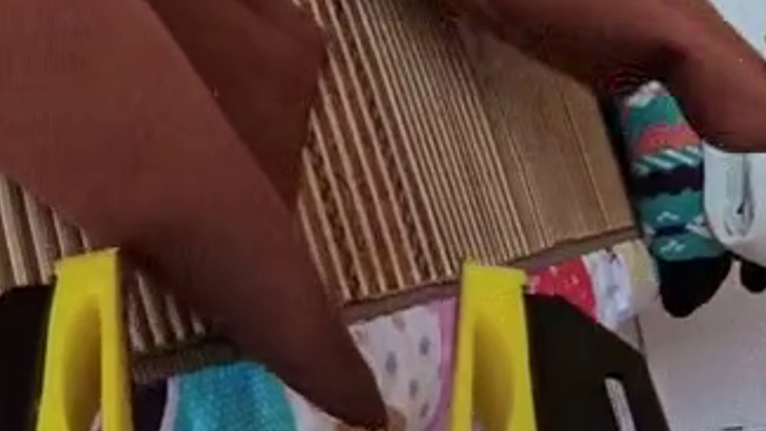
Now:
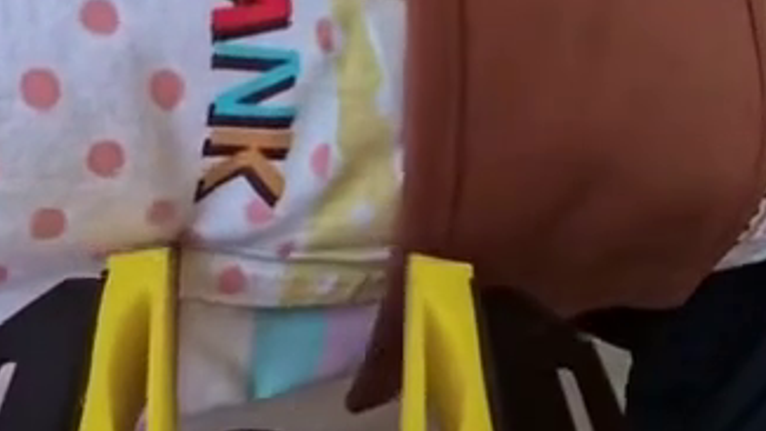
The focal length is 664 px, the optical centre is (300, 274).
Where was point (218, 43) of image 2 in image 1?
out of view
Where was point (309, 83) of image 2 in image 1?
out of view
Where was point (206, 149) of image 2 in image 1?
out of view
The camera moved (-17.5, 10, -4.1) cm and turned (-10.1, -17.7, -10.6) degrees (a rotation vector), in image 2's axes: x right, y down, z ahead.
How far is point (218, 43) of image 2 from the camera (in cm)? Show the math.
In image 1: out of view, so can't triangulate
Depth ≈ 18.0 cm
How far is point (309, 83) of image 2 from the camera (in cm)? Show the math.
In image 1: out of view, so can't triangulate
Depth ≈ 19.8 cm
